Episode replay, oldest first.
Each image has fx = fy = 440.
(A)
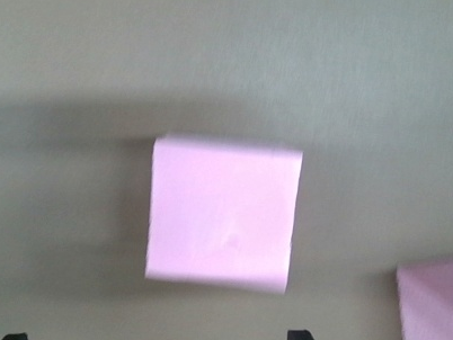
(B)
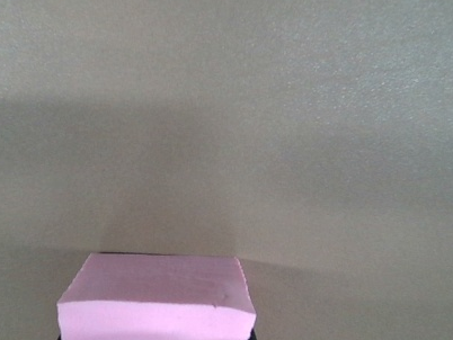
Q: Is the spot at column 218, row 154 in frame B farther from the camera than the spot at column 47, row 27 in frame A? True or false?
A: False.
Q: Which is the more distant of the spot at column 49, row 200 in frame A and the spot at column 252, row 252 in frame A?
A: The spot at column 49, row 200 in frame A.
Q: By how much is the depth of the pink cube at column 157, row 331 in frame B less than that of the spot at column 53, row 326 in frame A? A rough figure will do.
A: 13 cm.
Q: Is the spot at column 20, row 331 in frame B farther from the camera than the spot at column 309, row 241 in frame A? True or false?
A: False.
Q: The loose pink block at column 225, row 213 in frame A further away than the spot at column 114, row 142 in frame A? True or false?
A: False.
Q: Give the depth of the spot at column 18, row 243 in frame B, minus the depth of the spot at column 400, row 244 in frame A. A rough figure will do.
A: -7 cm.
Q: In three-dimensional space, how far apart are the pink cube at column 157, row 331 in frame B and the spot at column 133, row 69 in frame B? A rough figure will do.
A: 10 cm.
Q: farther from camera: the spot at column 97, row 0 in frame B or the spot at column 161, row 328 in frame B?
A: The spot at column 97, row 0 in frame B.
